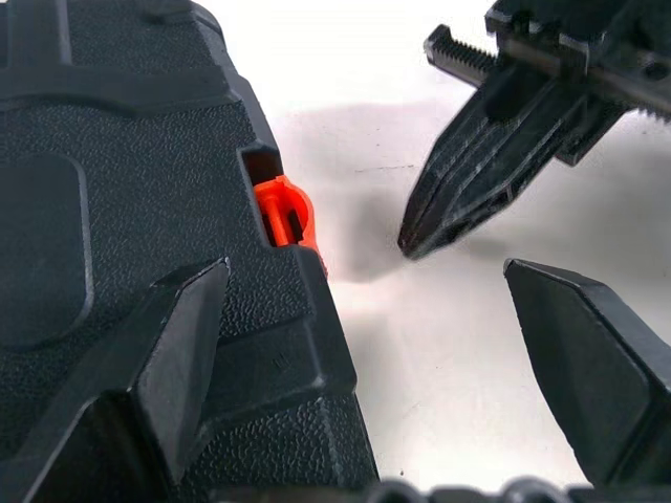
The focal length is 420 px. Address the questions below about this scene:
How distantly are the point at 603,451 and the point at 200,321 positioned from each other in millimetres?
77

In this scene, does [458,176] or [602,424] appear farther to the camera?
[458,176]

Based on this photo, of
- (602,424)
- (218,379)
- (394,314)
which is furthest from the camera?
(394,314)

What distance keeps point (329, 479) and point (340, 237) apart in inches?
4.14

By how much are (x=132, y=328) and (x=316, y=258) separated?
0.06 m

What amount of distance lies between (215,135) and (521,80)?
0.320 feet

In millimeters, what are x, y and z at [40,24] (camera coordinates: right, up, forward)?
(-110, 86, 153)

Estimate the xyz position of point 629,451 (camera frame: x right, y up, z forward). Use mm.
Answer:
(46, -31, 63)

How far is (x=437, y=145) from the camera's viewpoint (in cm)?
14.0

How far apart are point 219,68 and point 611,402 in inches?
5.97

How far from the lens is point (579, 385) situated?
0.07 m

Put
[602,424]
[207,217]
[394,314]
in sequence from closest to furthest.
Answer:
[602,424], [207,217], [394,314]

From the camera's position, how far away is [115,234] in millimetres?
110

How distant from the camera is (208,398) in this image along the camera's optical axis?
0.09 meters

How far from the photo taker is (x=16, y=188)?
11.4 cm

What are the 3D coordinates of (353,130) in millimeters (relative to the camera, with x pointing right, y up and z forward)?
(10, 63, 211)

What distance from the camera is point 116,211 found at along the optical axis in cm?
11.4

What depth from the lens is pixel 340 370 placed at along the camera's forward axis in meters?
0.10

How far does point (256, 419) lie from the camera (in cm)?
9.1

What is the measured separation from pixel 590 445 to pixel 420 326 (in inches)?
3.49

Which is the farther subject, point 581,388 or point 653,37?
point 653,37

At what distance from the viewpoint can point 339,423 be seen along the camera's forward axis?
9.3 cm
